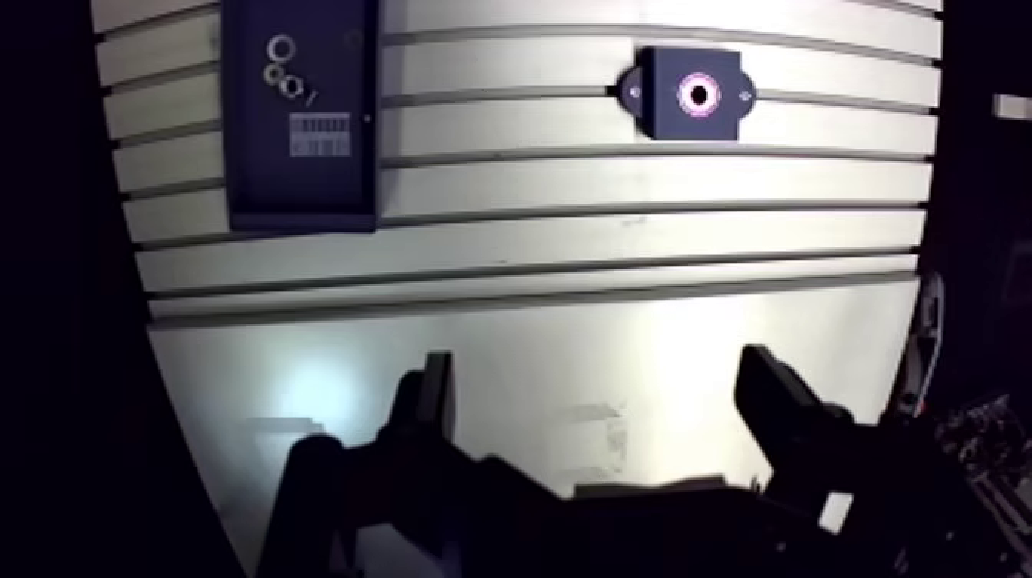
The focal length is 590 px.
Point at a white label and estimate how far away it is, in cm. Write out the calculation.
Position in the image: (321, 136)
Edges: (319, 112), (319, 156)
Span in the image = 156 - 112 = 44 px
Physical span ≈ 3.5 cm
Depth = focal length × physical span / span in the image = 590 × 3.5 / 44 = 46.9 cm
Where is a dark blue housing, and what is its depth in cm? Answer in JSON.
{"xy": [694, 96], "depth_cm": 42.6}
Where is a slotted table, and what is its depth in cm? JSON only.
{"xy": [538, 231], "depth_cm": 49.2}
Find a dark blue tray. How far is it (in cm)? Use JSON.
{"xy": [300, 185], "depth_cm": 46.1}
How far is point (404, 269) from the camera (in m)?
0.501
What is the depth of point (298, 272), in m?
0.498
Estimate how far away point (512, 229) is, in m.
0.491
